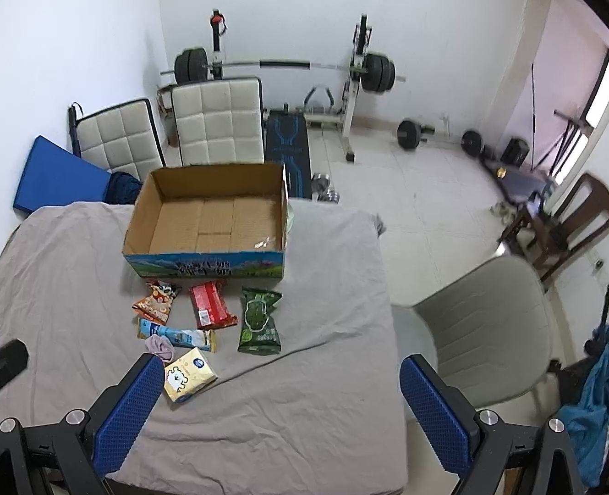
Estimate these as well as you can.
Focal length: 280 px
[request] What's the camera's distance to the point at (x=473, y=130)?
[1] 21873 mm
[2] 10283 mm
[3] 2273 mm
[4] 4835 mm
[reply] 3
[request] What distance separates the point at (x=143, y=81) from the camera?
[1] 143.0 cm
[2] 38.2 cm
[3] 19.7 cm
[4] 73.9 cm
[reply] 1
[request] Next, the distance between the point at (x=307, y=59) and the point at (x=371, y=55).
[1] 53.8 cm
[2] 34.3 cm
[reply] 1
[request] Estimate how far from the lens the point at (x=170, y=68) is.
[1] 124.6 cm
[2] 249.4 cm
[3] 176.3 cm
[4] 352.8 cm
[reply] 3
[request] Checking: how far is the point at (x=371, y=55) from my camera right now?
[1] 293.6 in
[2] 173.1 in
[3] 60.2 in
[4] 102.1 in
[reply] 3
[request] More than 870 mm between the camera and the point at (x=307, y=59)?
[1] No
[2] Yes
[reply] 2
